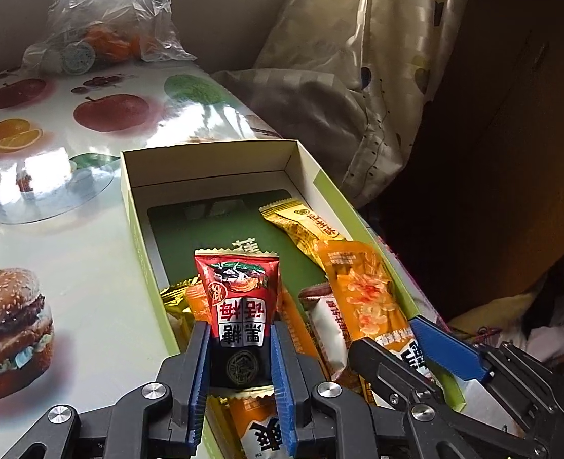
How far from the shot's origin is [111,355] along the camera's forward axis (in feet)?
0.450

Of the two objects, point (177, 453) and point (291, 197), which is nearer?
point (177, 453)

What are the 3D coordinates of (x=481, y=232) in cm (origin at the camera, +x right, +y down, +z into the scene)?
(55.5, -0.4, 73.7)

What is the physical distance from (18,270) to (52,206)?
57 millimetres

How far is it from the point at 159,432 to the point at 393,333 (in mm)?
135

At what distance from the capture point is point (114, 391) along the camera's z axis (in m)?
0.126

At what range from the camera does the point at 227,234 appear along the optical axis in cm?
21.4

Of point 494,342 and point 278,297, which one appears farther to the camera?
point 494,342

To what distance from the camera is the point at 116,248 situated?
7.05 inches

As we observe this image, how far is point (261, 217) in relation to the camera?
0.236m

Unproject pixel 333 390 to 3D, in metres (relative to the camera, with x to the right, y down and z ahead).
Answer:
(0.015, 0.044, 0.077)

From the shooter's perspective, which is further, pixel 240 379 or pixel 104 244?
pixel 104 244

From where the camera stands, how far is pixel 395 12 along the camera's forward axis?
18.05 inches

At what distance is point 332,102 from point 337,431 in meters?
0.583

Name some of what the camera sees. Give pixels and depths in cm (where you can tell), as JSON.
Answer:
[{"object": "shallow green-sided cardboard box", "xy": [133, 195]}, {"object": "curtain", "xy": [382, 38], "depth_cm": 47.9}, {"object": "gold packet", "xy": [301, 225], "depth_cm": 21.7}]

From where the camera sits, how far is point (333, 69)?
584 millimetres

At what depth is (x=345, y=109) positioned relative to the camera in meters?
0.568

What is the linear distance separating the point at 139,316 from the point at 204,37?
22.72 inches
